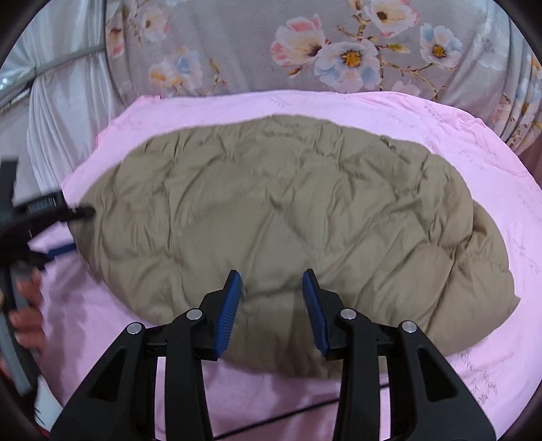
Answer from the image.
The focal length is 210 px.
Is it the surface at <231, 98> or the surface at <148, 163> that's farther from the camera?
The surface at <231, 98>
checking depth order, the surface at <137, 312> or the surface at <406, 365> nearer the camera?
The surface at <406, 365>
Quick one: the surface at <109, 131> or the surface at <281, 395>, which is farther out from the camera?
The surface at <109, 131>
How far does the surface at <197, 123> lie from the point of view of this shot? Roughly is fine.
531 millimetres
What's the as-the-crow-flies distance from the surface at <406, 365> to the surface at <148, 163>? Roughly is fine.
305 millimetres
